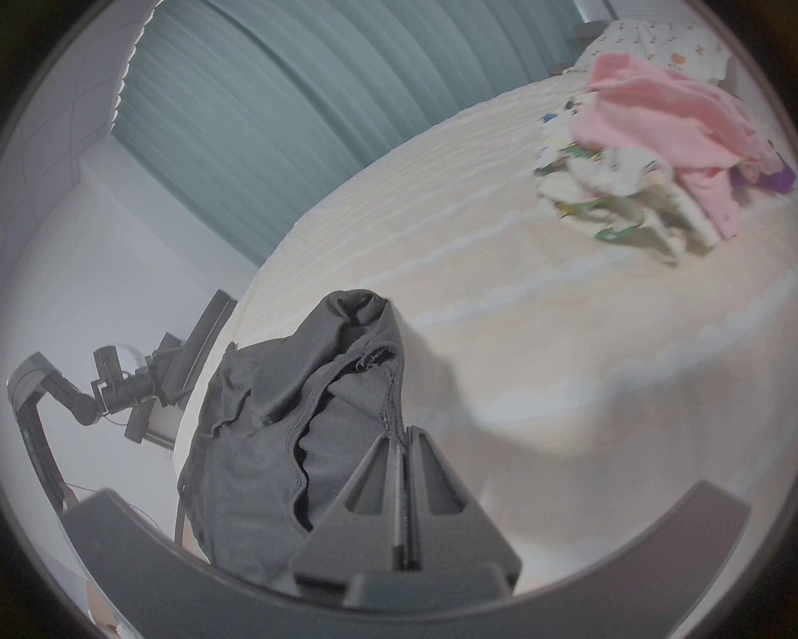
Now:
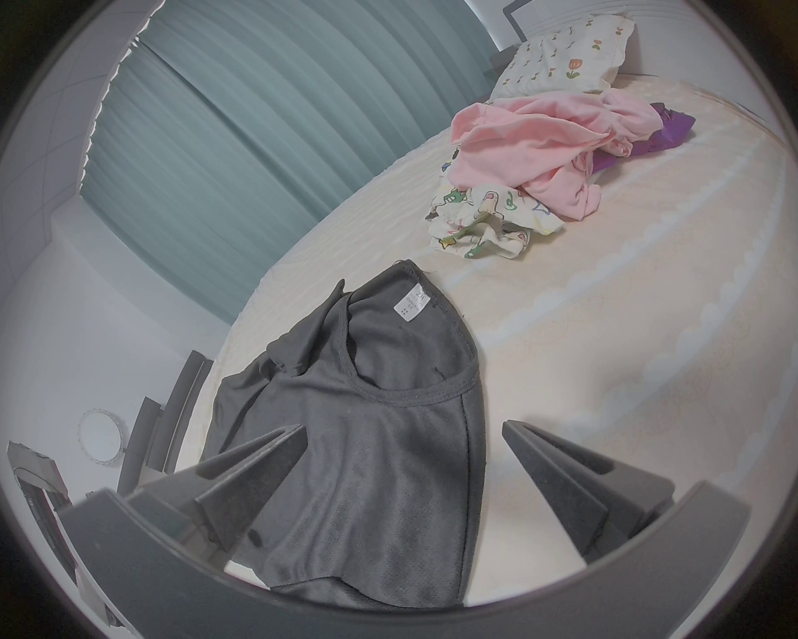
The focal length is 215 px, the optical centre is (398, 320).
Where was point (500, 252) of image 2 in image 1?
[650, 248]
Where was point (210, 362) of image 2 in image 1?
[234, 303]
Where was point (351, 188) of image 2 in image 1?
[404, 137]
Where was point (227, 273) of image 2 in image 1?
[261, 215]
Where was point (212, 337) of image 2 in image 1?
[239, 277]
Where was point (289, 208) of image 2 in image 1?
[334, 151]
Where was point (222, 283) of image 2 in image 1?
[255, 224]
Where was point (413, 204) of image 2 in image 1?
[497, 155]
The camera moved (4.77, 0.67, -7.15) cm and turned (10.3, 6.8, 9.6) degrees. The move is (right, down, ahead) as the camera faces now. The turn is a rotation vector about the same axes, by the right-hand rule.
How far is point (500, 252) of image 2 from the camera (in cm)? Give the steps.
Match in image 1: (650, 248)
Lens distortion: too large to triangulate
Depth: about 17.9 cm
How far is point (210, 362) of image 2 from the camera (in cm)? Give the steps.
Match in image 1: (234, 303)
Lens distortion: too large to triangulate
Depth: about 175.7 cm
